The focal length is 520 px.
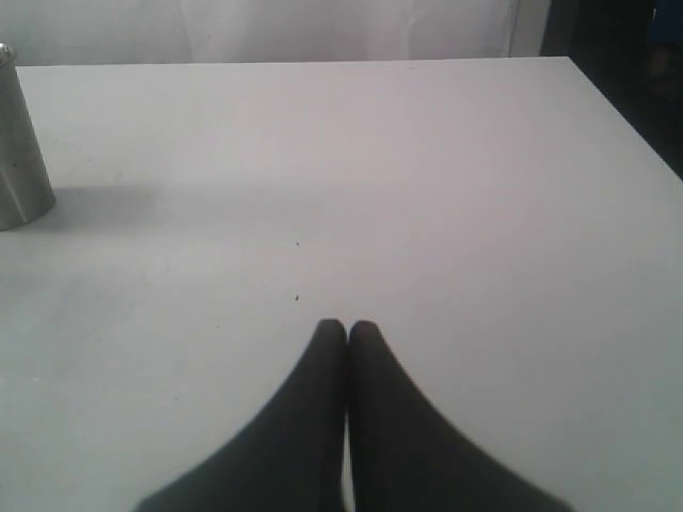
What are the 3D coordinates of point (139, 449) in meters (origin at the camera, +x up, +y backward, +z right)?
(-0.107, -0.261, -0.099)

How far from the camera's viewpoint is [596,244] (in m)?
0.381

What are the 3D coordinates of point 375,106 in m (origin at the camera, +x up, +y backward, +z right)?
(0.142, -0.589, 0.039)

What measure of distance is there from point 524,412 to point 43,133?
53.1 cm

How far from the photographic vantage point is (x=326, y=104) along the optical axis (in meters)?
0.598

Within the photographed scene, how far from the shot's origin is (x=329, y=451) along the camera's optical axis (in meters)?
0.070

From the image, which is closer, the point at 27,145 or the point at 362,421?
the point at 362,421

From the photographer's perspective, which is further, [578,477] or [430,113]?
[430,113]

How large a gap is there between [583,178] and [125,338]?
0.379 m

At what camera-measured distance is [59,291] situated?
356mm

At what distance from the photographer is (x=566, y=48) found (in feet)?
2.509

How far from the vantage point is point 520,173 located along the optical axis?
18.26 inches

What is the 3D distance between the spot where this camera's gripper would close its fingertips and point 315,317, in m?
0.212

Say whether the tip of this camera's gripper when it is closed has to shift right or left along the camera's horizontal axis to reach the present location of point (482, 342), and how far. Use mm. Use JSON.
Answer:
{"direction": "right", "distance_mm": 82}

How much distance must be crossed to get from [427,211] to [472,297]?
99 mm

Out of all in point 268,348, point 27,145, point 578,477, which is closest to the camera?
point 578,477

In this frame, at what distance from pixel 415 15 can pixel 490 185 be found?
389 millimetres

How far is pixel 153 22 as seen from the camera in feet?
2.429

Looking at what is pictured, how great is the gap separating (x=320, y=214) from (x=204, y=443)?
20.4 centimetres

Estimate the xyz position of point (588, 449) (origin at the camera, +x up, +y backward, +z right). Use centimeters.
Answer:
(-10.4, -25.4, 11.9)

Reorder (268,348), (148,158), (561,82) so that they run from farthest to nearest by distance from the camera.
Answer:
(561,82) > (148,158) > (268,348)

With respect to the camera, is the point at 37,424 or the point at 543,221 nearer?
the point at 37,424

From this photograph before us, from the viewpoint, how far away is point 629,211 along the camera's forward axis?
412mm

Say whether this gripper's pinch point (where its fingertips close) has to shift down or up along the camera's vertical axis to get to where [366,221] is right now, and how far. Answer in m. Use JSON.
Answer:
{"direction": "up", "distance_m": 0.043}

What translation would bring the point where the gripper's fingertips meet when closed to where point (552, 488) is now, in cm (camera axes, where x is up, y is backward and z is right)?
(-8.2, -12.0, 9.4)

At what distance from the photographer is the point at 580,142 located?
506 mm

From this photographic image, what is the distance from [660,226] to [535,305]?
141 millimetres
